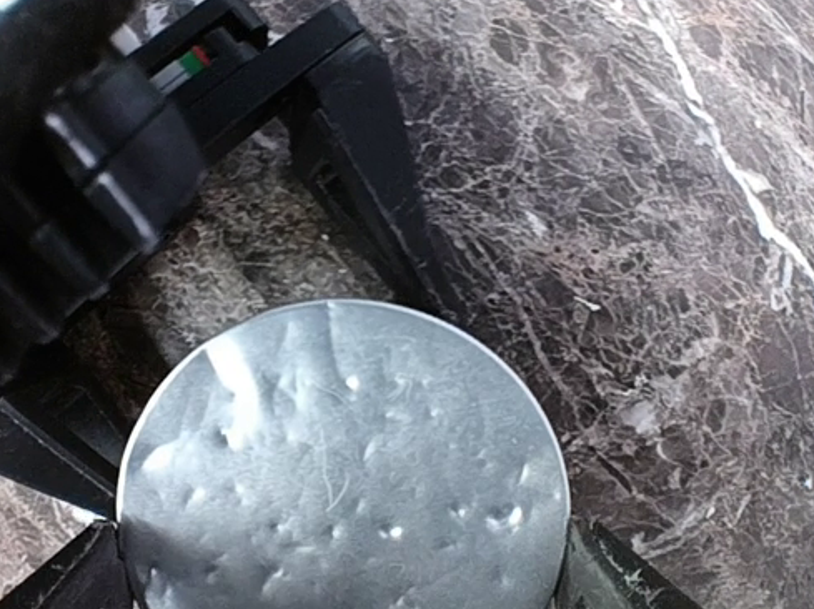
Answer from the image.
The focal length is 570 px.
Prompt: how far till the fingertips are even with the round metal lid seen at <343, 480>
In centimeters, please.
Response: 0.7cm forward.

